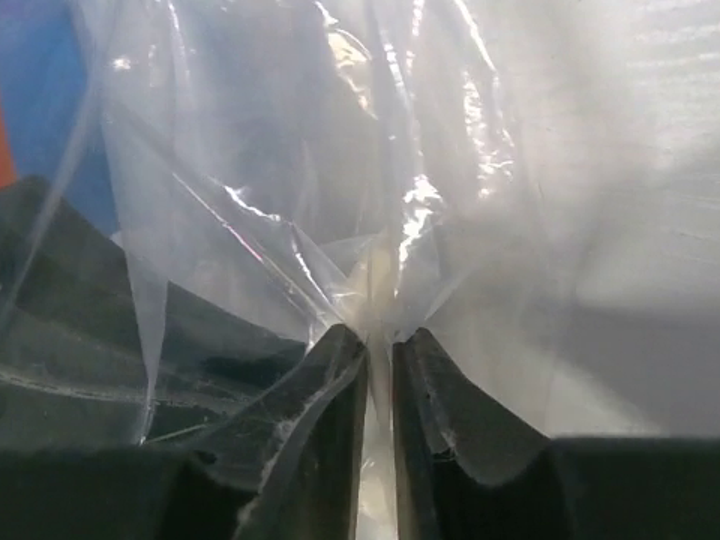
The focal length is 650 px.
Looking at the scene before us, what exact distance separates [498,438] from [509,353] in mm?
74

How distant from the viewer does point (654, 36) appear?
0.102 meters

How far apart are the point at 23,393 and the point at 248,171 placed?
8.2 centimetres

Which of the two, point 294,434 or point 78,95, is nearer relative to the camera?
point 294,434

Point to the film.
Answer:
[270,123]

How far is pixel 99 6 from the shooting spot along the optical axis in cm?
19.0

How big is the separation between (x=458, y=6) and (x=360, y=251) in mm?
61

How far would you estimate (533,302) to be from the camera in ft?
0.468

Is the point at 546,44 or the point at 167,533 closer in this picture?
the point at 167,533

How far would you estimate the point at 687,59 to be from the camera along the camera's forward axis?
0.099 meters

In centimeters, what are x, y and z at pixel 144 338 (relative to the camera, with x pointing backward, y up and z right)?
(-18.4, -1.9, -6.0)

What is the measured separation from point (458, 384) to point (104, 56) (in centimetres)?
15.3

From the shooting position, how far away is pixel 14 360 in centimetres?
17.4

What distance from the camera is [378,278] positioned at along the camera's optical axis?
6.14 inches

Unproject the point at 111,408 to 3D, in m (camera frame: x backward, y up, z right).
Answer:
(-0.175, -0.037, -0.066)

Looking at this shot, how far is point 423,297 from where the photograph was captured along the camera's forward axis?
0.151 metres

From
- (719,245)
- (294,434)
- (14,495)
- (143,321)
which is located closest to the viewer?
(14,495)

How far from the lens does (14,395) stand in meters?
0.172
